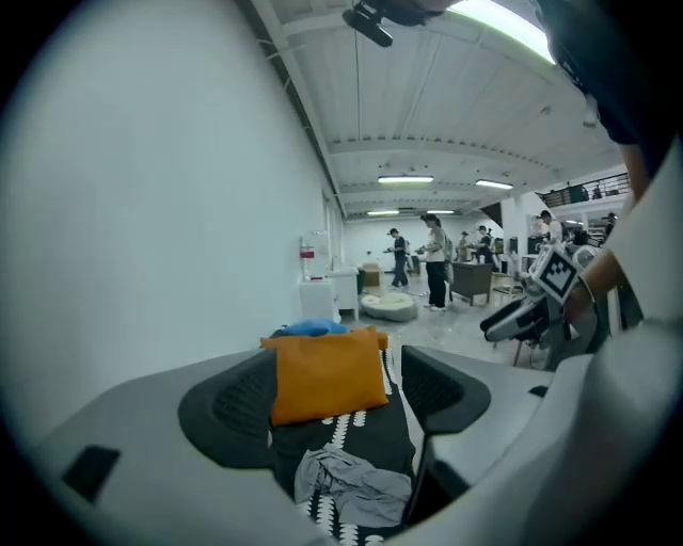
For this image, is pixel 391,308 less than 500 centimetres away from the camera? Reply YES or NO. YES
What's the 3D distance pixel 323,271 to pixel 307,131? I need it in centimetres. roughly 204.8 centimetres
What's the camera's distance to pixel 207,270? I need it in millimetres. roughly 490 millimetres
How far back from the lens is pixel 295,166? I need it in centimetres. roughly 147.3 centimetres
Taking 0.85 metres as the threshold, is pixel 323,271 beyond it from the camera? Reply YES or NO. YES
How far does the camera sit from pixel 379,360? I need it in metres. roughly 0.703 metres
